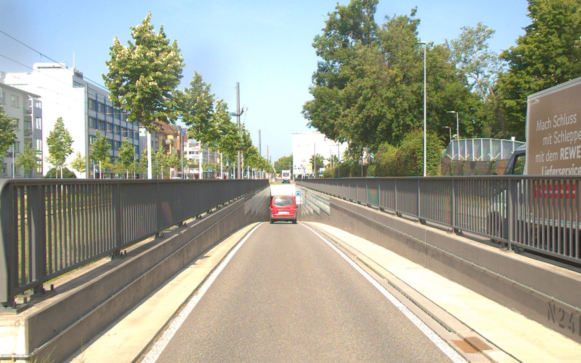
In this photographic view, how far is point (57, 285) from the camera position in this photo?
5430 mm

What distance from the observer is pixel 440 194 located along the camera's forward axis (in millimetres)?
11077

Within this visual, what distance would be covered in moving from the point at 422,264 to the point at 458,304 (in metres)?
4.14

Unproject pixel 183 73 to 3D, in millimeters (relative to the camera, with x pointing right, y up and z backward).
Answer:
(-3114, 3005, -16419)

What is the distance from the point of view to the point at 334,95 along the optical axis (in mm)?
70877

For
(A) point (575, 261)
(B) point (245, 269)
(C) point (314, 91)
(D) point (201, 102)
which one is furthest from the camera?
(C) point (314, 91)

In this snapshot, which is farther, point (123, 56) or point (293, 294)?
point (123, 56)

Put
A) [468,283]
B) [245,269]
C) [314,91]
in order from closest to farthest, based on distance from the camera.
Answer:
[468,283] → [245,269] → [314,91]

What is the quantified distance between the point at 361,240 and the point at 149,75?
8.06 m

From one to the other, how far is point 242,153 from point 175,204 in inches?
1756

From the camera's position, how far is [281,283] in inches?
368

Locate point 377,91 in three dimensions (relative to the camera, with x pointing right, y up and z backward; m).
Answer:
(9.86, 9.68, -63.12)

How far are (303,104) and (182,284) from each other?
6424 cm

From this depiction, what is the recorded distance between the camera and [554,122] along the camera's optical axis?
9358 mm

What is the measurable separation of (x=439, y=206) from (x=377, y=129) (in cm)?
4794

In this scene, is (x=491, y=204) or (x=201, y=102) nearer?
(x=491, y=204)

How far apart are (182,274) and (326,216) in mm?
24869

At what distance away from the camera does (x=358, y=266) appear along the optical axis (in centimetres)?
1149

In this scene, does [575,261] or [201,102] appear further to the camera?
[201,102]

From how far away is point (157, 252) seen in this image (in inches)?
343

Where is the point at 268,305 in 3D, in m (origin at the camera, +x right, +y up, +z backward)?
(-0.29, -1.59, -7.52)

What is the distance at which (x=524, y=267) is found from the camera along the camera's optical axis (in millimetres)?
6847

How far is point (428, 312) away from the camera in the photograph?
7227 mm
